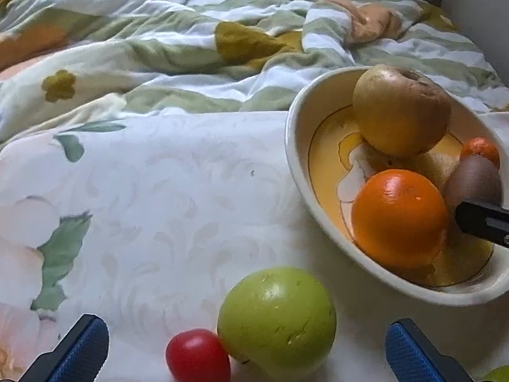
I need the width of the green apple at (276, 318). A rough figure will do.
About 0.05 metres

Work out whether the bowl or the green apple at (276, 318) is the more distant one.
The bowl

Tell me the distance between the camera and the small red tomato at (198, 360). A rough figure will do.
About 0.14 metres

